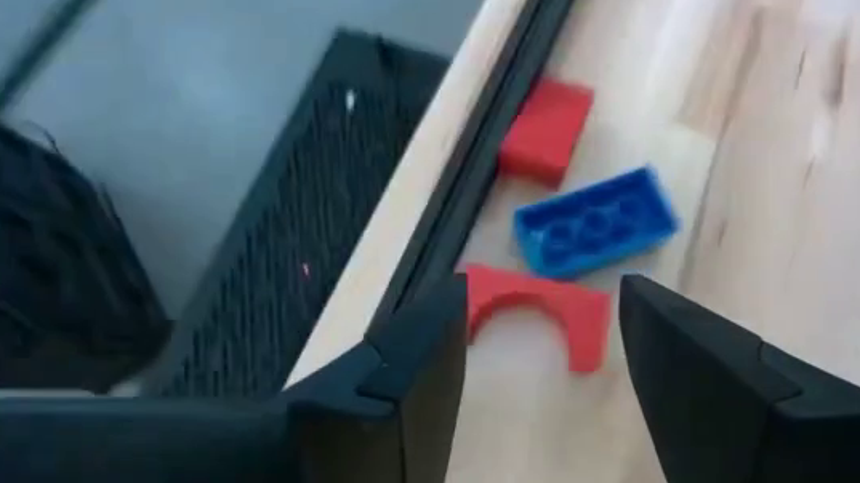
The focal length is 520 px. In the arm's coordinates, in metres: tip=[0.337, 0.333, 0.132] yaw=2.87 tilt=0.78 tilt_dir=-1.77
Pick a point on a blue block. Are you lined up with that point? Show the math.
Blue block: at (596, 223)
Spot straight below the gripper: (544, 366)
Error right in the image ≈ 0.024 m
Error up in the image ≈ 0.058 m
Image right, in the arm's axes = (cos(yaw), sin(yaw)) = (cos(2.87), sin(2.87)) = (-0.963, 0.268)
Image up, in the arm's axes = (-sin(yaw), cos(yaw)) = (-0.268, -0.963)
Move = error right × image right + error up × image up = 0.024 × (-0.963, 0.268) + 0.058 × (-0.268, -0.963) = (-0.039, -0.049) m
Target = tip + move = (0.337, 0.333) + (-0.039, -0.049) = (0.298, 0.284) m
Length of the move = √((-0.039)² + (-0.049)²) = 0.063 m
Lined up (within 0.02 m)? 0.063 ≥ 0.02, so no
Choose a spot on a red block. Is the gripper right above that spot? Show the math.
Red block: at (545, 130)
Spot straight below the gripper: (544, 366)
Error right in the image ≈ 0.005 m
Error up in the image ≈ 0.103 m
Image right, in the arm's axes = (cos(yaw), sin(yaw)) = (cos(2.87), sin(2.87)) = (-0.963, 0.268)
Image up, in the arm's axes = (-sin(yaw), cos(yaw)) = (-0.268, -0.963)
Move = error right × image right + error up × image up = 0.005 × (-0.963, 0.268) + 0.103 × (-0.268, -0.963) = (-0.032, -0.098) m
Target = tip + move = (0.337, 0.333) + (-0.032, -0.098) = (0.305, 0.235) m
Length of the move = √((-0.032)² + (-0.098)²) = 0.103 m
Lined up (within 0.02 m)? 0.103 ≥ 0.02, so no
